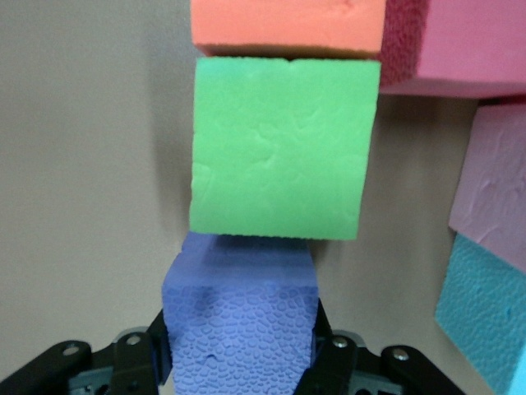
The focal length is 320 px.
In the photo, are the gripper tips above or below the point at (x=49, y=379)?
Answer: In the photo, the gripper tips are above the point at (x=49, y=379).
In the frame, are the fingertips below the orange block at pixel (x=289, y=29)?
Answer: Yes.
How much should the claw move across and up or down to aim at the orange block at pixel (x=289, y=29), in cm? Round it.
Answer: 2 cm to the right and 12 cm up, roughly.
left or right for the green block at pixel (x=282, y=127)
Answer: It's right for the green block at pixel (x=282, y=127).
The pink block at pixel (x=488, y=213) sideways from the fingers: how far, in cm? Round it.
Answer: Approximately 11 cm to the right.
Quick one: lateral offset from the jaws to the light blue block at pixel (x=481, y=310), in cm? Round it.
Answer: 11 cm to the right.
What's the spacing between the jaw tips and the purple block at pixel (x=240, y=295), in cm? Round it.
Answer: roughly 6 cm
